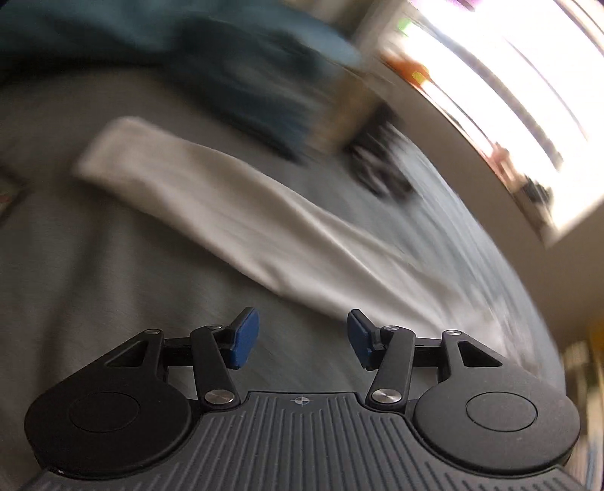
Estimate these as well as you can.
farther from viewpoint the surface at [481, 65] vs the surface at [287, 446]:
the surface at [481, 65]
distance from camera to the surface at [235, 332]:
103 mm
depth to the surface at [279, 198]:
233 mm
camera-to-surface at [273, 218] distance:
230 mm
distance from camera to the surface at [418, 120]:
1310 mm
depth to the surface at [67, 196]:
146 mm
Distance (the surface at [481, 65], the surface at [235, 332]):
2339 mm
